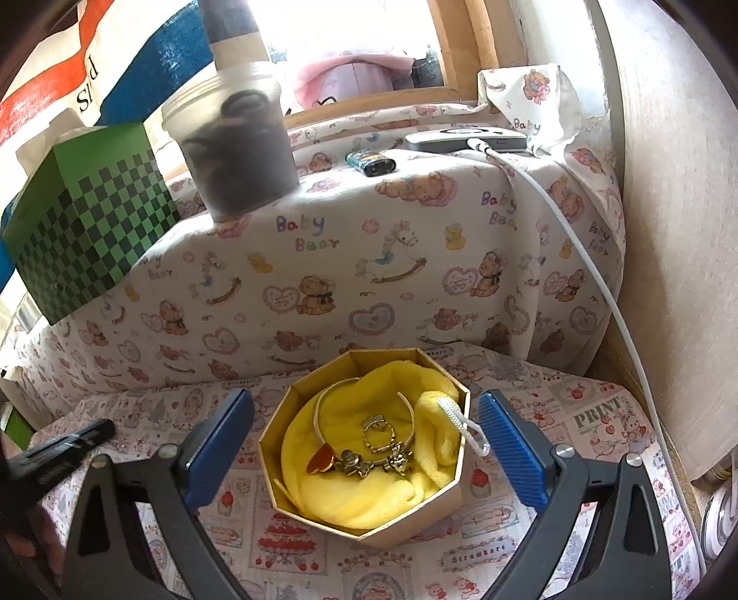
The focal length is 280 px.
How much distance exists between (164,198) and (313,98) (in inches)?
8.46

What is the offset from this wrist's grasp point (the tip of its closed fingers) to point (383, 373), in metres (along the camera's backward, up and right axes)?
(-0.049, -0.003, 0.010)

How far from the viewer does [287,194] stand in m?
0.180

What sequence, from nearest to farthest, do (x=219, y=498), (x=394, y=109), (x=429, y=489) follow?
(x=429, y=489), (x=219, y=498), (x=394, y=109)

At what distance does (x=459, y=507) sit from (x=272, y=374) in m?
0.196

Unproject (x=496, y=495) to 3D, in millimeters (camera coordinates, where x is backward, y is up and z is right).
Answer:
(-130, -111, 78)

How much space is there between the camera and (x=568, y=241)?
0.593 feet

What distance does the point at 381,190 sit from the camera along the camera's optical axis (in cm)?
15.6

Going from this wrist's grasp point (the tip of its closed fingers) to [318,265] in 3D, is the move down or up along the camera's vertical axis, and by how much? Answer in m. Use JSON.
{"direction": "up", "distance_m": 0.067}

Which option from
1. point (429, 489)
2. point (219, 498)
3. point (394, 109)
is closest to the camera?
point (429, 489)

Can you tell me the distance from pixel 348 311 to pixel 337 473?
0.386 ft

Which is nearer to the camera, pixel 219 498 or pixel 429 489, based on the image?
pixel 429 489

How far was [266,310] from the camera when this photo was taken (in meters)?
0.208

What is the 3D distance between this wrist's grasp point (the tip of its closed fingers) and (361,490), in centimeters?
6.0

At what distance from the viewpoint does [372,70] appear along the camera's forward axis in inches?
10.19

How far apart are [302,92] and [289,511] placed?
0.400m

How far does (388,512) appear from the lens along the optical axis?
109 millimetres

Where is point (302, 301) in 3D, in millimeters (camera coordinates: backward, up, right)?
(-206, 7, -48)

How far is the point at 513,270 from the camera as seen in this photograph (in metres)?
0.188

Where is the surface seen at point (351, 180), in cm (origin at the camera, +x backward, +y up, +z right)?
(-16.8, 8.4, -1.0)

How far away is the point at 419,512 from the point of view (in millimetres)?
98

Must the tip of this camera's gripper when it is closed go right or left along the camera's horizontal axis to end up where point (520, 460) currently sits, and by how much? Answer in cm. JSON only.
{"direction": "right", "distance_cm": 4.6}

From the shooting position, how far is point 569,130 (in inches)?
5.60

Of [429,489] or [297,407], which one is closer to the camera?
[429,489]

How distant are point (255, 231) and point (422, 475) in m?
0.173

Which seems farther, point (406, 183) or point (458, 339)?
point (458, 339)

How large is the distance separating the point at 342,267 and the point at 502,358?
15.0 cm
